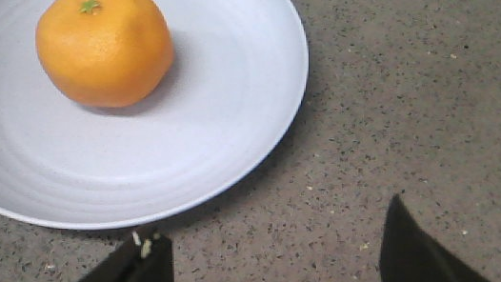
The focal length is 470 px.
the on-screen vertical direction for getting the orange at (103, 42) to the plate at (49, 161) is down
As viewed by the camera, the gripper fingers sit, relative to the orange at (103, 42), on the right.
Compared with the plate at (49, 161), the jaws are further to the right in the image.
